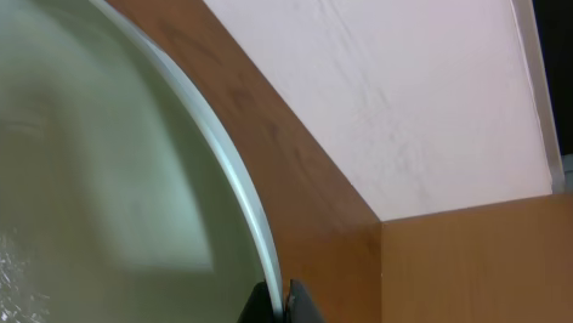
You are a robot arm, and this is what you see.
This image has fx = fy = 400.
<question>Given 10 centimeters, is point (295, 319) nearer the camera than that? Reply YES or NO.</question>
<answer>YES.</answer>
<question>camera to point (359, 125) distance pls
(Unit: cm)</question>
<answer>~72.8 centimeters.</answer>
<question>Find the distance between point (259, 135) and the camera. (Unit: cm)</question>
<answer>~60.3 centimeters.</answer>
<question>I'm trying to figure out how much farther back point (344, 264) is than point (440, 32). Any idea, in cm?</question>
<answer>~16.5 centimeters.</answer>
